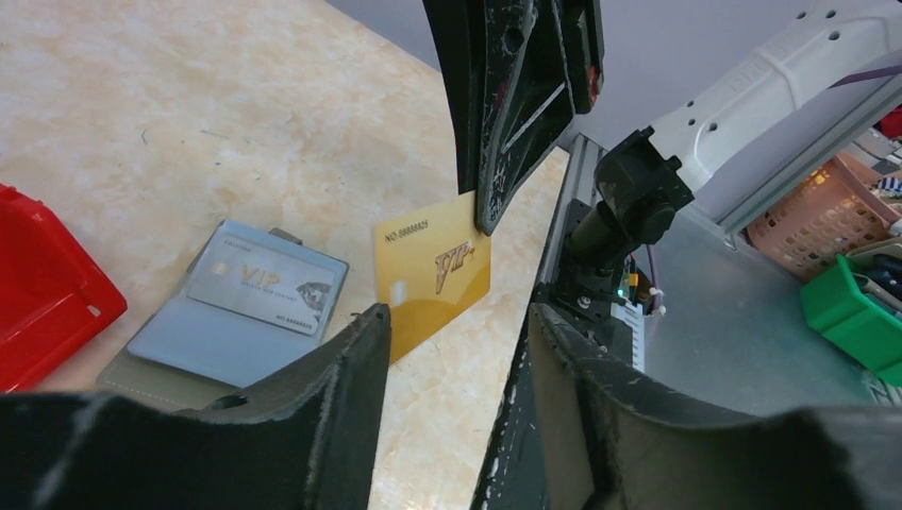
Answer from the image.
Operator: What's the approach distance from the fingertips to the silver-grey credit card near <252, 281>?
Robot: ~11.2 centimetres
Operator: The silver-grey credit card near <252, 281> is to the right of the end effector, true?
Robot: No
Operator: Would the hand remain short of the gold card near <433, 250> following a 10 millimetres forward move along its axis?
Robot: Yes
